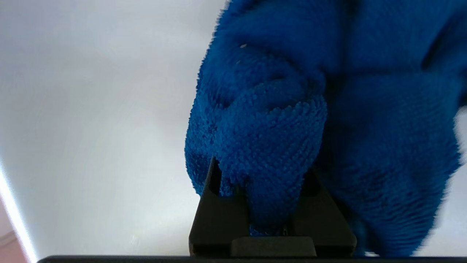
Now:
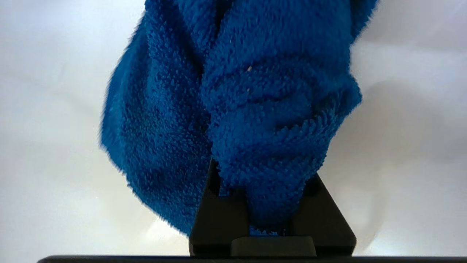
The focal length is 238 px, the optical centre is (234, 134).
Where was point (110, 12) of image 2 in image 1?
out of view
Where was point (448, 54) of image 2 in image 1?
out of view
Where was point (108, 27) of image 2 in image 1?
out of view
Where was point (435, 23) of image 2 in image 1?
out of view
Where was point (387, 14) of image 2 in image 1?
out of view
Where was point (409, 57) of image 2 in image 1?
out of view
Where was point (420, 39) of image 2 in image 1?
out of view
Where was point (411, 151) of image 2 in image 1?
out of view
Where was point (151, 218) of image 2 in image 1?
hidden
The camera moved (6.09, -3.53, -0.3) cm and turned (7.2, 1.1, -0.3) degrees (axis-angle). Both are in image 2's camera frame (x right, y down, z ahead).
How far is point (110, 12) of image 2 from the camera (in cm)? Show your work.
In image 1: out of view, so can't triangulate
Depth by eye ~ 15.0 cm
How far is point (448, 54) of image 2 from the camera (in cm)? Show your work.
In image 1: out of view, so can't triangulate
Depth by eye ~ 11.4 cm
